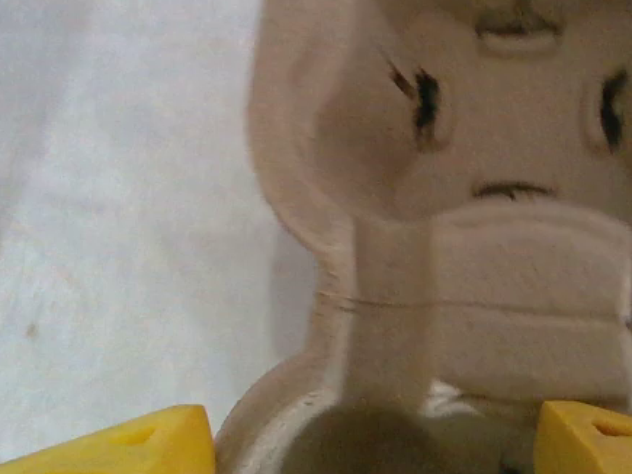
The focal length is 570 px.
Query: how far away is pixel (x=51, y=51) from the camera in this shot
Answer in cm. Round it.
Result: About 21 centimeters.
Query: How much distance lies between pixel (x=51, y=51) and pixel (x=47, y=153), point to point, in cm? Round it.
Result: About 4 centimeters apart.
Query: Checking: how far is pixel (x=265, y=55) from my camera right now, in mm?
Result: 104 millimeters, roughly.
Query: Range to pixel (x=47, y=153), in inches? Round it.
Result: About 8 inches.
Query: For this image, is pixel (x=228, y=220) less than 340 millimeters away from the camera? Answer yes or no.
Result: Yes.
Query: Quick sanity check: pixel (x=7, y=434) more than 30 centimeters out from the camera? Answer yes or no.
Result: No.
